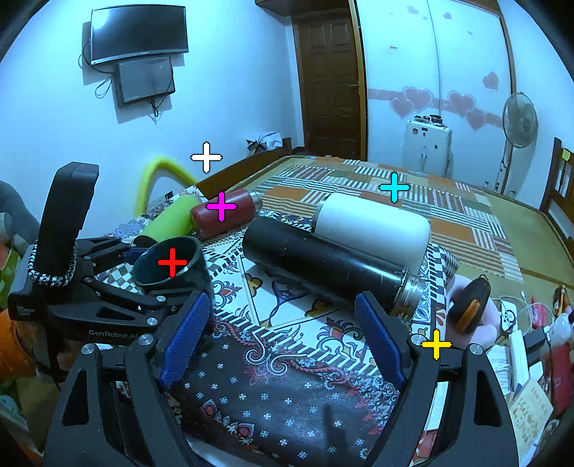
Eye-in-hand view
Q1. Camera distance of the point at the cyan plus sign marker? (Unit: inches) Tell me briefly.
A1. Approximately 35.9 in.

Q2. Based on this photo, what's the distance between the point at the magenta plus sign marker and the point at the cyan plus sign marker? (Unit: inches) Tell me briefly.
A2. Roughly 33.7 in in a straight line.

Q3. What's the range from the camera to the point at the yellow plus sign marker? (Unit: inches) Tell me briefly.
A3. 6.4 in, roughly.

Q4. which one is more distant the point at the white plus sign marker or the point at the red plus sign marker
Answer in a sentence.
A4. The point at the white plus sign marker is deeper.

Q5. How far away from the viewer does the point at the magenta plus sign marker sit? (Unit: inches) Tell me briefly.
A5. Around 14.1 in.

